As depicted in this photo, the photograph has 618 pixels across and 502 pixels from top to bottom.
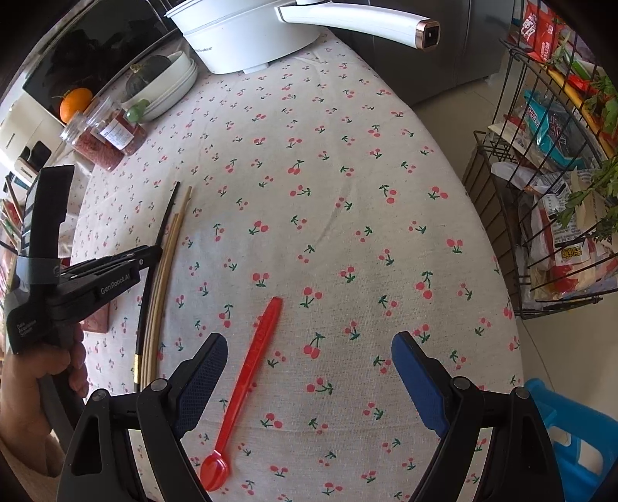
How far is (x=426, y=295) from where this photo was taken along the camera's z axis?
0.15 m

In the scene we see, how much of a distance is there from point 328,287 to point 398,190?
95 millimetres

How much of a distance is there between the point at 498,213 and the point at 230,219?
34.9 centimetres

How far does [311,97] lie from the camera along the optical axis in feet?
0.74

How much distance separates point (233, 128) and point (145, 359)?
278 millimetres

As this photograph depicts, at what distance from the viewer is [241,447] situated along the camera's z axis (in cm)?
14.4

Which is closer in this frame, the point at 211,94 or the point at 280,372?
the point at 280,372

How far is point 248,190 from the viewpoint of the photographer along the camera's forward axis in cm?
20.7

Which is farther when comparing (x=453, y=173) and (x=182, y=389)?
(x=453, y=173)

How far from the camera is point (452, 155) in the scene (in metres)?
0.48

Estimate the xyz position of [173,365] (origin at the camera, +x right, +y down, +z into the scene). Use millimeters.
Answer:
(-125, 86, 179)

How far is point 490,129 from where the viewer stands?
0.23 metres

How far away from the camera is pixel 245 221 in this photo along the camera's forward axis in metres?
0.20

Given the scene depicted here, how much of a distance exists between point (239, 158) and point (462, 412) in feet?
0.87

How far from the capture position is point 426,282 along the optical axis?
0.15 m

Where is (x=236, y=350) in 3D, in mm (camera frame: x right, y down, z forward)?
(-57, 61, 170)

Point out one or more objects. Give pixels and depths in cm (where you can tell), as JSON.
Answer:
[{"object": "wire rack", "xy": [548, 185]}, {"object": "red plastic spoon", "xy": [247, 370], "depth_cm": 15.9}, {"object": "white electric pot", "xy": [247, 34]}]

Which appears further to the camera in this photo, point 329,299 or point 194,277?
point 194,277
